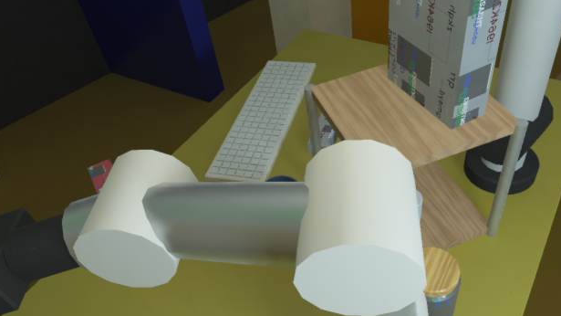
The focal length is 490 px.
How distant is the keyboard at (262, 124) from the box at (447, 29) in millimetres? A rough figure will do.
Roughly 569 millimeters
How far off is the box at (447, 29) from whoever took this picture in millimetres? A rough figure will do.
Roughly 599 millimeters
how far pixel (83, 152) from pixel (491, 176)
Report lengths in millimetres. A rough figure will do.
Roughly 2274 millimeters
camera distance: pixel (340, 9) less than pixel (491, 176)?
No
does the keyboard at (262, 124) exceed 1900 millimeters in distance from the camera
No
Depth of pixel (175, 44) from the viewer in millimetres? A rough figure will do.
Roughly 2637 millimeters
